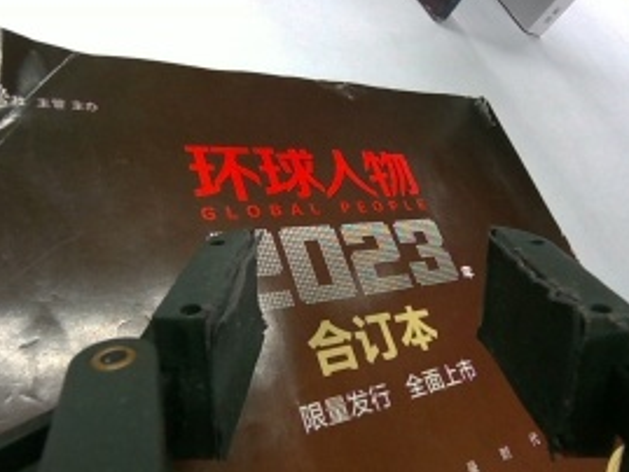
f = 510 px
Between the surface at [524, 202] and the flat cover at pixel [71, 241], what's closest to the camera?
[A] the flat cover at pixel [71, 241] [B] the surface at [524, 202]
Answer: [A] the flat cover at pixel [71, 241]
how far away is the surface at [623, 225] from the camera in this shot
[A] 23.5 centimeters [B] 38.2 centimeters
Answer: [A] 23.5 centimeters
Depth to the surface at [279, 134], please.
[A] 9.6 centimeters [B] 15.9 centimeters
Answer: [B] 15.9 centimeters
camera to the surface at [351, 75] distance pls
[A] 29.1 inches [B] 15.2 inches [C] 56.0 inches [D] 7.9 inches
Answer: [D] 7.9 inches
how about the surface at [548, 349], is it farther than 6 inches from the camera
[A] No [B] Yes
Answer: [A] No
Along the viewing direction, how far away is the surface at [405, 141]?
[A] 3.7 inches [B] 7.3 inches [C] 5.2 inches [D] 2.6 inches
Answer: [B] 7.3 inches
